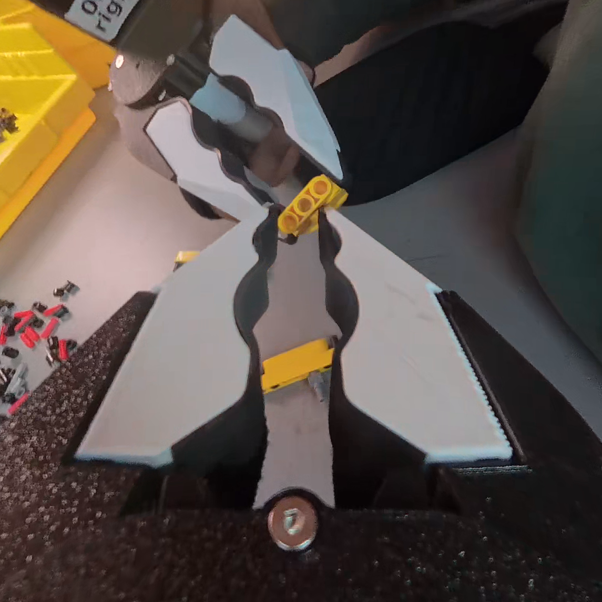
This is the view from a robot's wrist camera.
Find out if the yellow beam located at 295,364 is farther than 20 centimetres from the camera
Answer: yep
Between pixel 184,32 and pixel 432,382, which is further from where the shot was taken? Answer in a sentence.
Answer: It's pixel 184,32.
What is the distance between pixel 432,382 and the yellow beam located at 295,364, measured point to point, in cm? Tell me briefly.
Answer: Close to 17.0 centimetres.
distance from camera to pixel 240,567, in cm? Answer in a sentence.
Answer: Its depth is about 5.2 centimetres.
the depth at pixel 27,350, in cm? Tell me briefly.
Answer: Maybe 32.3 centimetres.
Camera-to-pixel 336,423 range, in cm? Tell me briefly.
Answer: Maybe 8.3 centimetres.
